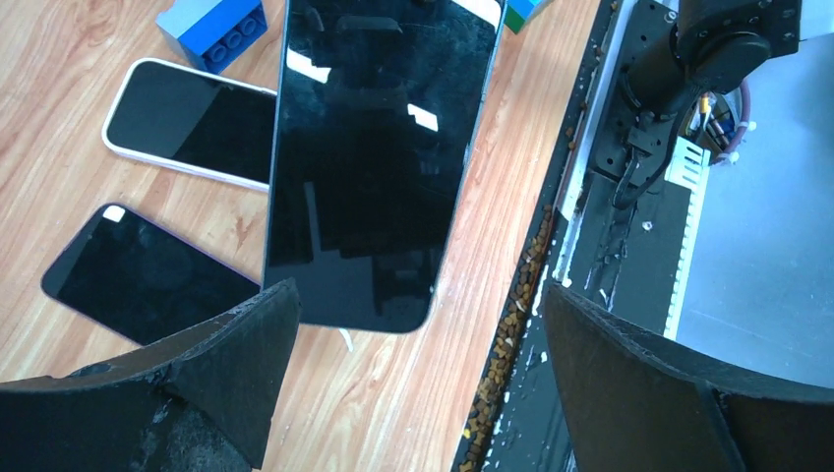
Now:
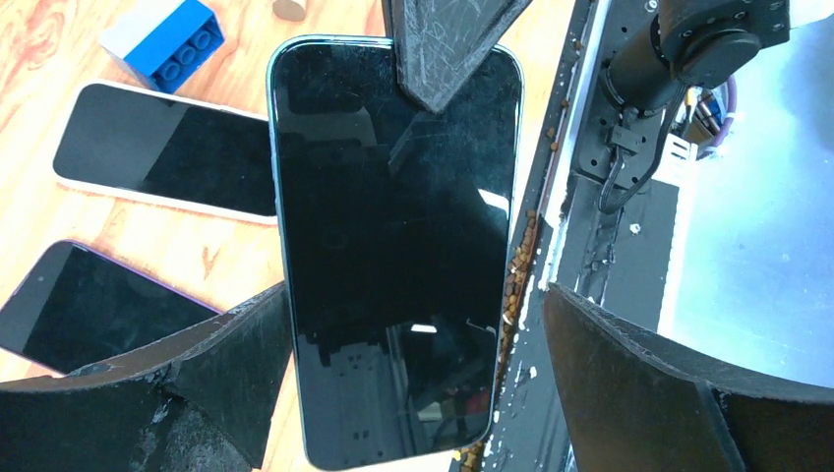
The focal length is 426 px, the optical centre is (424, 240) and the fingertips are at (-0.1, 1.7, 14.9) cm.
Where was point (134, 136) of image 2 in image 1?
[180, 110]
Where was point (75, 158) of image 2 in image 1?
[125, 128]
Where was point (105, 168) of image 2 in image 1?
[151, 138]
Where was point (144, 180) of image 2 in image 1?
[184, 151]
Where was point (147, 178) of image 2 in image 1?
[187, 149]
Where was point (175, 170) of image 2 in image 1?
[215, 144]
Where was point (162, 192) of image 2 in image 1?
[201, 163]
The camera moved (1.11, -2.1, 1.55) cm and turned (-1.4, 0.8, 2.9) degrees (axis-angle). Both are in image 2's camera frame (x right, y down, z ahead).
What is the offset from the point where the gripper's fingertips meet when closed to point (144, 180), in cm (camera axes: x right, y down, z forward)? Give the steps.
In image 1: (184, 151)
Lens distortion: small
Corrected for the turn = (184, 151) rotated by (1.4, -0.8, -2.9) degrees = (170, 152)
Parallax in y = 152 - 180 = -28 px
Pixels from centre = 152 - 240 = -88 px
Depth = (focal length × move down - pixels from centre × move ahead) / parallax = (426 × (-2.1) - (-88) × 1.55) / (-28) = (-894.6 - (-136.4)) / (-28) = -758.2 / (-28) = 27.1 cm
Right of the camera ≈ -18.1 cm
Down from the camera ≈ -3.8 cm
From the fingertips = (right, down, depth) - fingertips = (-18.1, -3.8, 27.1) - (-0.1, 1.7, 14.9) = (-18.0, -5.5, 12.2) cm
Is that point where the fingertips would close? no
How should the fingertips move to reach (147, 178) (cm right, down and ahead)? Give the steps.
In image 1: (187, 149)
Lens distortion: small
Corrected for the turn = (187, 149) rotated by (1.4, -0.8, -2.9) degrees = (173, 150)
Parallax in y = 150 - 178 = -28 px
Pixels from centre = 150 - 240 = -90 px
Depth = (focal length × move down - pixels from centre × move ahead) / parallax = (426 × (-2.1) - (-90) × 1.55) / (-28) = (-894.6 - (-139.5)) / (-28) = -755.1 / (-28) = 27.0 cm
Right of the camera ≈ -17.8 cm
Down from the camera ≈ -4.0 cm
From the fingertips = (right, down, depth) - fingertips = (-17.8, -4.0, 27.0) - (-0.1, 1.7, 14.9) = (-17.7, -5.7, 12.1) cm
Is that point where the fingertips would close? no
